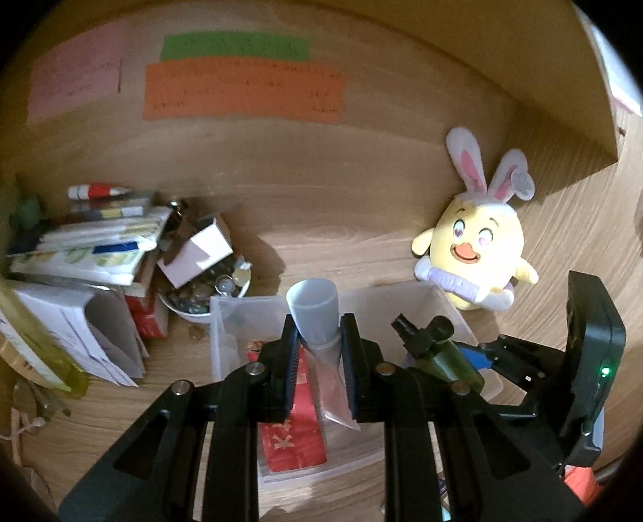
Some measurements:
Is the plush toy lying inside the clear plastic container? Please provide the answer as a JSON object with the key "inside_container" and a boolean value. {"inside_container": false}
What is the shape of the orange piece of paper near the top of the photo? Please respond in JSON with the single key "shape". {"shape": "rectangle"}
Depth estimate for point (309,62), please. The distance from the camera to point (309,62) is 18.9 centimetres.
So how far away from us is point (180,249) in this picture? Relative to the camera, point (180,249) sits at a depth of 20.0 centimetres.
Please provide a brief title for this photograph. Robotic Gripper Above a Cluttered Wooden Surface
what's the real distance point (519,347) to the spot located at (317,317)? The distance of point (519,347) from the spot located at (317,317) is about 18.8 centimetres.
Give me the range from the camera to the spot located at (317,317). The spot located at (317,317) lies at roughly 10.0 centimetres from the camera.
